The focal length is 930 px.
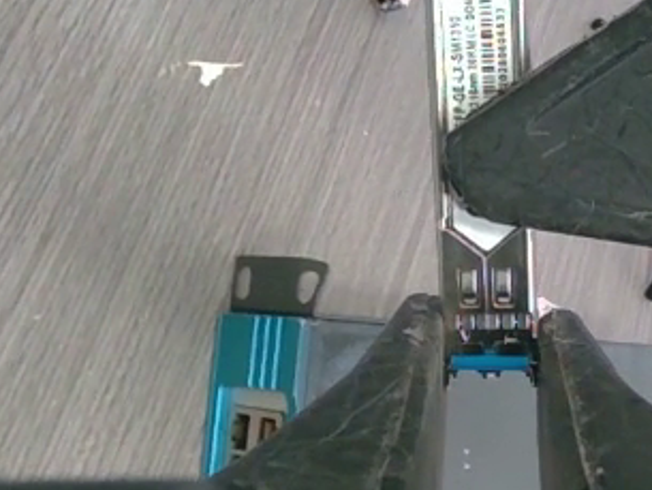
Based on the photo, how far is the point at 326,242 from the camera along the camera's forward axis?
381 mm

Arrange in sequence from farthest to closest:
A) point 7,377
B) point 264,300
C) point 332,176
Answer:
point 332,176
point 264,300
point 7,377

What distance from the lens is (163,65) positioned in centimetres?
32.6

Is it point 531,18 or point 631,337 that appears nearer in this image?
point 531,18

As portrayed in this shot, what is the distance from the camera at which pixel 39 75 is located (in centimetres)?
29.6

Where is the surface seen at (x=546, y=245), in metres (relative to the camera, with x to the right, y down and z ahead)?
(0.122, 0.000, 0.502)

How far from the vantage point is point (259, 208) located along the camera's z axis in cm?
35.7

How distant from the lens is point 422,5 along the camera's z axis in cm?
42.4

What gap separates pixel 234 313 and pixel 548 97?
0.243m

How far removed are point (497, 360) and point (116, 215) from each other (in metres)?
0.207

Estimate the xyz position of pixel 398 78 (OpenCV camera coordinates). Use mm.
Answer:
(33, -74, 413)

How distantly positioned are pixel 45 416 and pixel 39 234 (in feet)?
0.178

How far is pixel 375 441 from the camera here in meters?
0.090

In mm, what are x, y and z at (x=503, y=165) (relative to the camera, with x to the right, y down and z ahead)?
(23, -10, 118)

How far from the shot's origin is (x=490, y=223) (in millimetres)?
125

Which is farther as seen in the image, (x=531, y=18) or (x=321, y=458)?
(x=531, y=18)

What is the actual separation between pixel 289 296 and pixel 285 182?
0.057 m

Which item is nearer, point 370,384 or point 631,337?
point 370,384

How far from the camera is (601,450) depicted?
0.270 ft

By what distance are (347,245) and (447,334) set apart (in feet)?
0.859

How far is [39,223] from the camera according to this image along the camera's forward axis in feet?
0.973

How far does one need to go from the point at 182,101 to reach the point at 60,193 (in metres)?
0.055

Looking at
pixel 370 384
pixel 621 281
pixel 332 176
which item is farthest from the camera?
pixel 621 281
